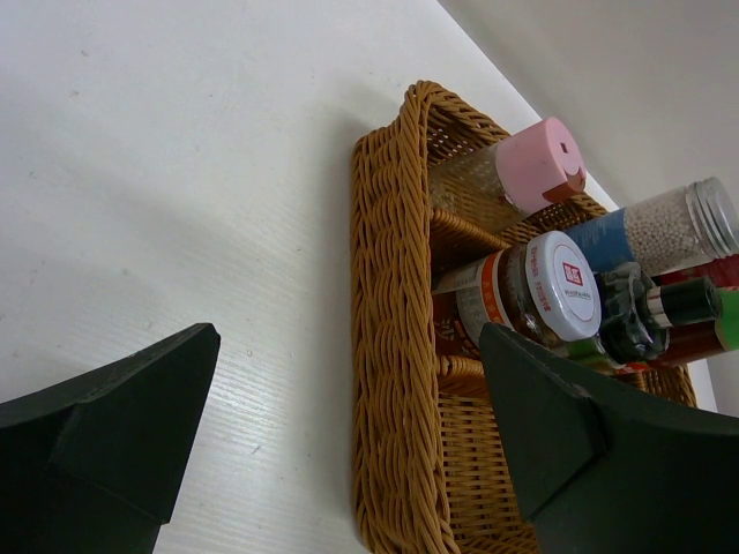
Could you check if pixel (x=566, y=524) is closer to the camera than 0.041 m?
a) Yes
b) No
b
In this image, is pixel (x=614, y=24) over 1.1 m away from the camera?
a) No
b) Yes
a
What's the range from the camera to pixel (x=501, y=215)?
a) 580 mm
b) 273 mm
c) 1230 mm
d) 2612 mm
b
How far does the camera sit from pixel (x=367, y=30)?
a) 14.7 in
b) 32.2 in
a
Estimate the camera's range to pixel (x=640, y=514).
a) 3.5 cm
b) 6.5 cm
b
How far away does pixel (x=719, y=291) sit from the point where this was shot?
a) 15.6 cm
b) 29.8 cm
b
